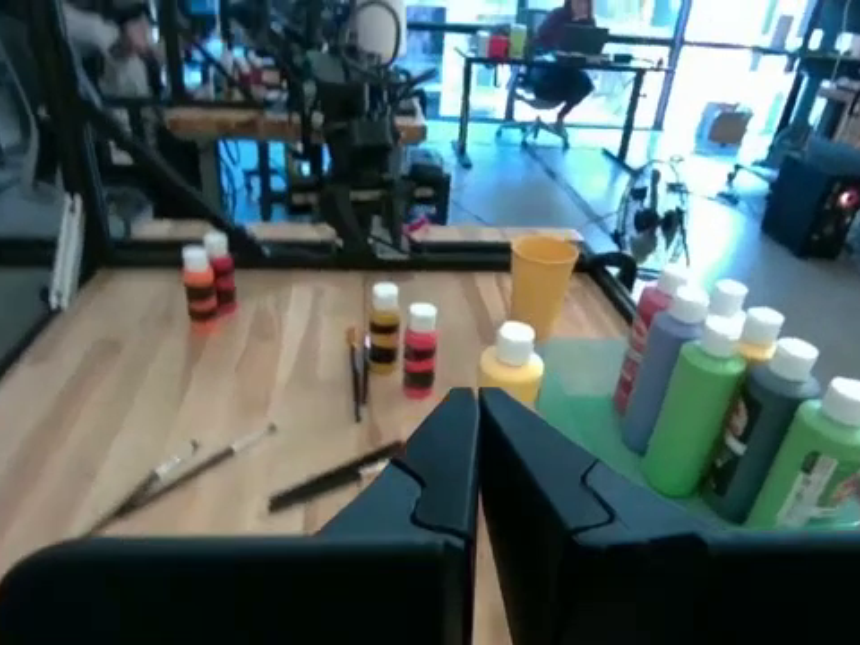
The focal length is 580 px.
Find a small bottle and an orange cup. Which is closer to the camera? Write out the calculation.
Small bottle: pixel (832, 436), depth ≈ 38.0 cm
Orange cup: pixel (545, 257), depth ≈ 72.6 cm
Depths: 38.0 < 72.6
Closer to the camera: small bottle
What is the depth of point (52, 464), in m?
0.49
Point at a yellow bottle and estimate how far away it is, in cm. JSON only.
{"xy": [764, 323], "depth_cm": 45.7}
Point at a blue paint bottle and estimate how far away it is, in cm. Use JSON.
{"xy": [676, 325], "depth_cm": 48.9}
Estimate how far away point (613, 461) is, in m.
0.54
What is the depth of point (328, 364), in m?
0.65
